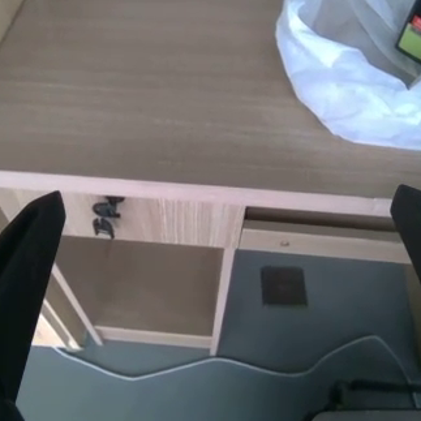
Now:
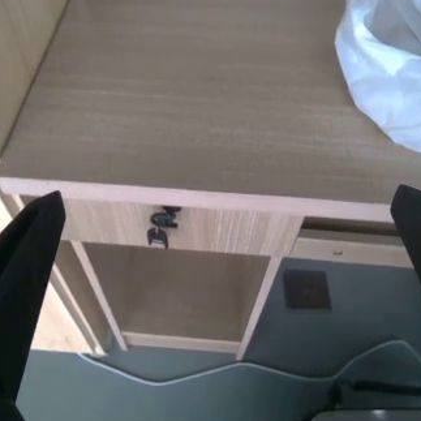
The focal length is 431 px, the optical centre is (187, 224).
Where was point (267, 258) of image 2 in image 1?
[221, 250]
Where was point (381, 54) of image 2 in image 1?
[317, 46]
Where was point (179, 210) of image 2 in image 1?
[122, 200]
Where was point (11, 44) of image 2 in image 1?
out of view
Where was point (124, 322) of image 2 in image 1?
[96, 317]
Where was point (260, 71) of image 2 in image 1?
[208, 64]
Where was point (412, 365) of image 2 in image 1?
[385, 361]
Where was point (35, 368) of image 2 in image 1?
hidden
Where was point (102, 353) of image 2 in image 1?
[77, 348]
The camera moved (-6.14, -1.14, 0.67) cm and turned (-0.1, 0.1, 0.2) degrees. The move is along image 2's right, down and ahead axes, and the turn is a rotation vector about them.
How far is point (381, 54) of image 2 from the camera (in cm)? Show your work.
Match in image 1: (317, 46)
Lens distortion: small
Without the rotation = (317, 46) rotated by (0.1, -0.1, -0.2) degrees = (316, 45)
Shift in x = 316 − 381 = -65 px
Pixels from centre = 316 − 187 = 129 px
Depth = (focal length × move right − pixels from centre × move ahead) ÷ shift = (431 × (-6.14) − 129 × 0.67) ÷ (-65) = (-2646.34 − 86.43) ÷ (-65) = -2732.77 ÷ (-65) = 42.0 cm
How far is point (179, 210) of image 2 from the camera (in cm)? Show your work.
Match in image 1: (122, 200)
Lens distortion: small
Without the rotation = (122, 200) rotated by (0.1, -0.1, -0.2) degrees = (121, 199)
Shift in x = 121 − 179 = -58 px
Pixels from centre = 121 − 187 = -66 px
Depth = (focal length × move right − pixels from centre × move ahead) ÷ shift = (431 × (-6.14) − (-66) × 0.67) ÷ (-58) = (-2646.34 − (-44.22)) ÷ (-58) = -2602.12 ÷ (-58) = 44.9 cm
